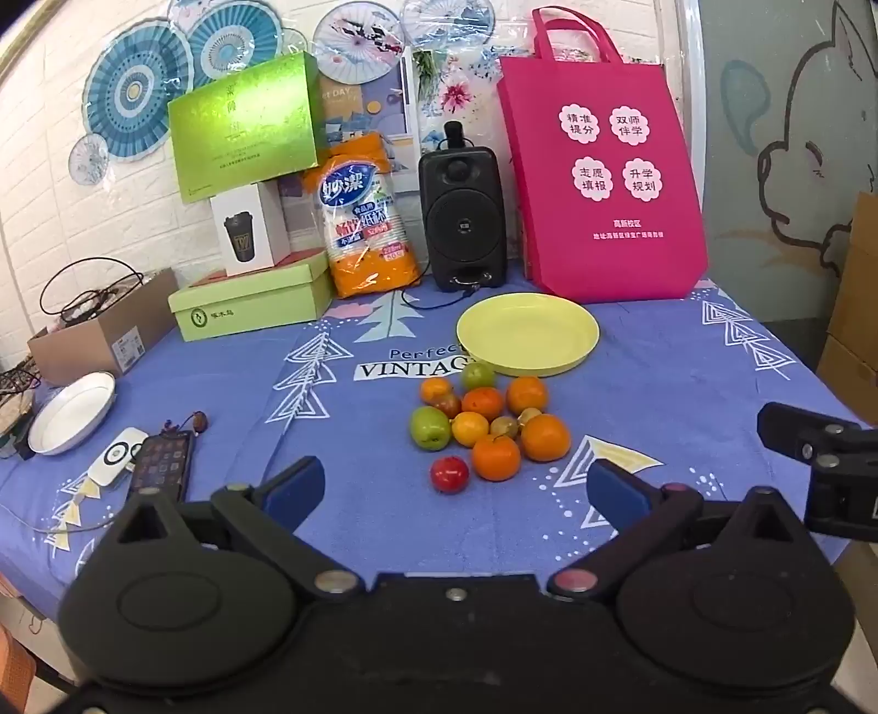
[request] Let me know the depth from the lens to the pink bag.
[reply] About 56.2 cm
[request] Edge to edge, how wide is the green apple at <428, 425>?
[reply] About 3.9 cm
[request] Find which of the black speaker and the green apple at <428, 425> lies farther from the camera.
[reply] The black speaker
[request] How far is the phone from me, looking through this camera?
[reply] About 37.2 cm
